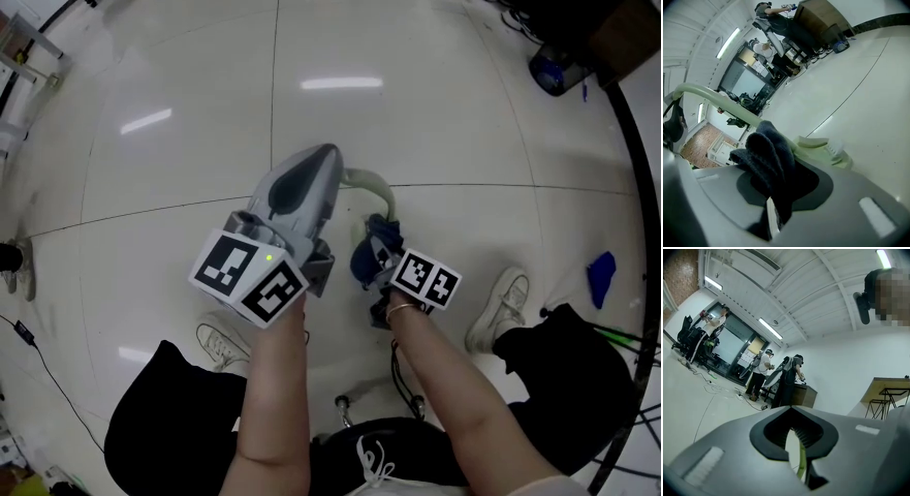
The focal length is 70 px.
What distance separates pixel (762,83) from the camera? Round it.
10 ft
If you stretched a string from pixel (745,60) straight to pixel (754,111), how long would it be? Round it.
8 ft
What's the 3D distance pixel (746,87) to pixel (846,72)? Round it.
13 ft
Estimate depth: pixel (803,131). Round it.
1 ft
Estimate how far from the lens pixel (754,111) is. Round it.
11 ft
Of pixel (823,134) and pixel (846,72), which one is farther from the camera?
Pixel (846,72)
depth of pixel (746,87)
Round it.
10 ft
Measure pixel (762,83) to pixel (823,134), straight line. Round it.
12 ft
